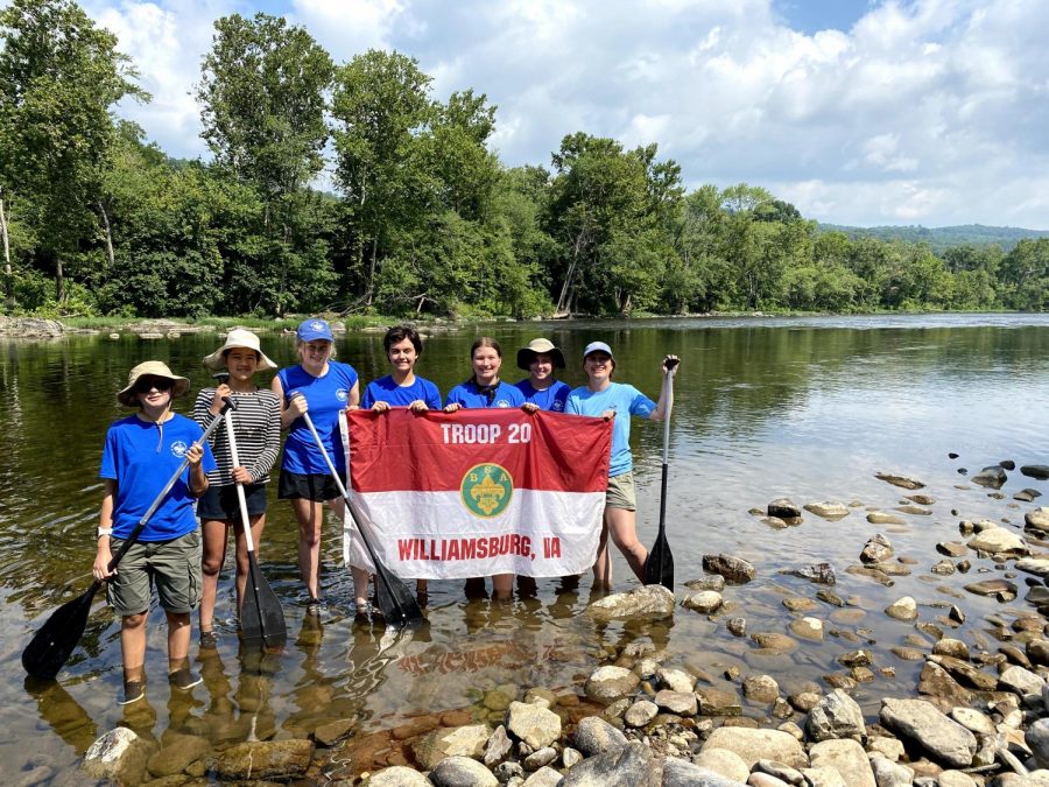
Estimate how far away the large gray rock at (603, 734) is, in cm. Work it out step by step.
Endpoints: (572, 738), (626, 738)
Actual span: about 38.5 cm
Apparent span = 626 - 572 = 54 px
Focal length: about 670 px
Depth = focal length * actual span / apparent span = 670 * 38.5 / 54 = 477.7 cm
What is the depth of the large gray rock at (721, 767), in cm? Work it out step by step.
Endpoints: (695, 755), (749, 776)
Actual span: about 38.6 cm
Apparent span = sqrt((749 - 695)^2 + (776 - 755)^2) = 58 px
Depth = focal length * actual span / apparent span = 670 * 38.6 / 58 = 445.9 cm
